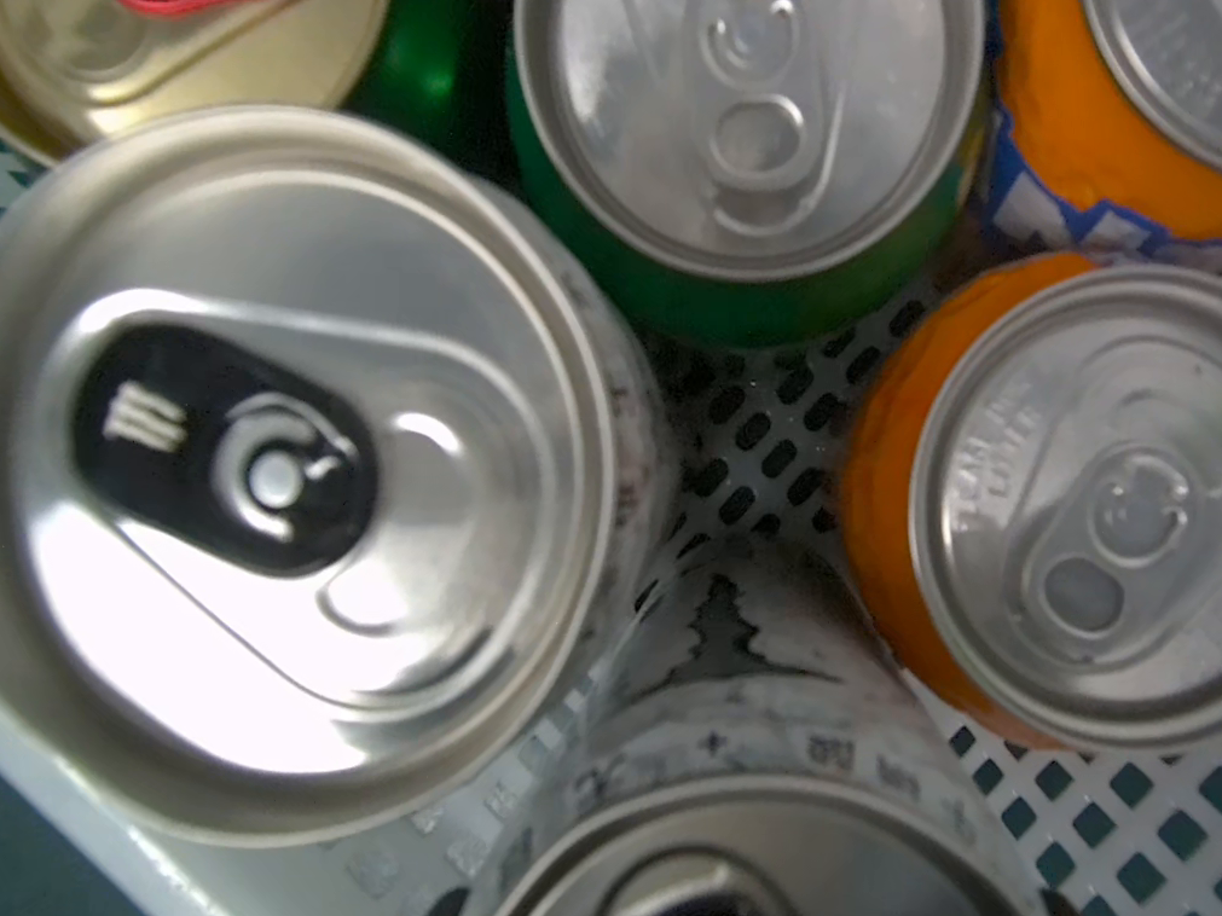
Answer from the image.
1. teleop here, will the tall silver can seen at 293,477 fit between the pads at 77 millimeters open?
Yes
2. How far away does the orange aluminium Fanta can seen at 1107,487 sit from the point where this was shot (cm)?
About 9.8 centimeters.
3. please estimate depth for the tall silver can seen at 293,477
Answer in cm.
Estimated at 6.4 centimeters.
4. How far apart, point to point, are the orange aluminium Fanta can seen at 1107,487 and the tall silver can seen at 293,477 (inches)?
They're about 3.4 inches apart.
